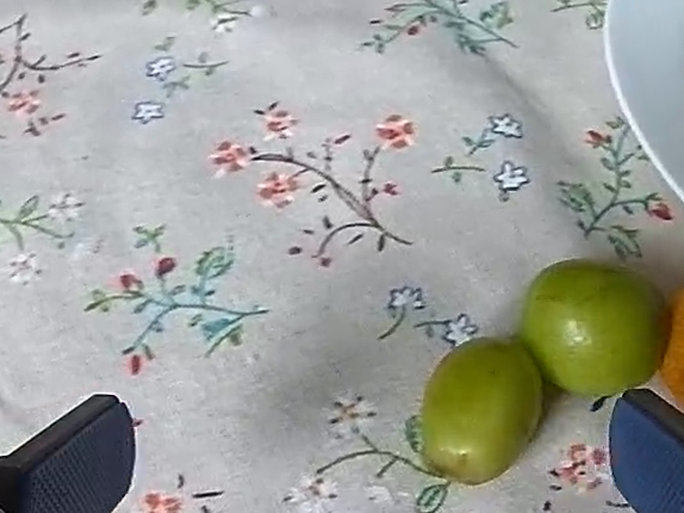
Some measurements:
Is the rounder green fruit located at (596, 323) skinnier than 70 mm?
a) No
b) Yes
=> b
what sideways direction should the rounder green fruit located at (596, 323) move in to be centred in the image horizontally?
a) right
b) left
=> b
